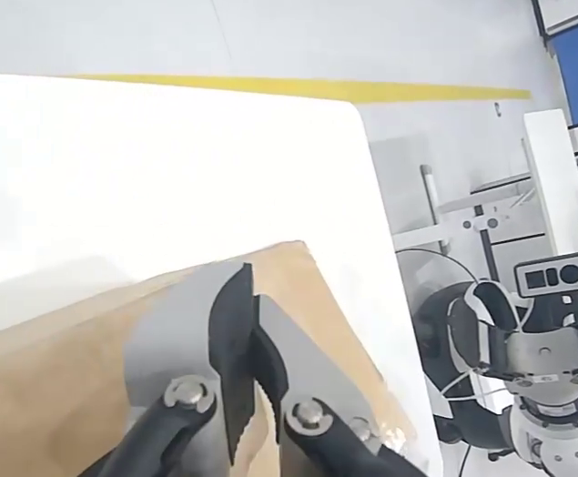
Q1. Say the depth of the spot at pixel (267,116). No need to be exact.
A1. About 0.5 m

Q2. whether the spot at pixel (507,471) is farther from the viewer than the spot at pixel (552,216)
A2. Yes

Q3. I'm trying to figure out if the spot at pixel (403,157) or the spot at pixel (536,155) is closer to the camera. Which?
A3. The spot at pixel (536,155)

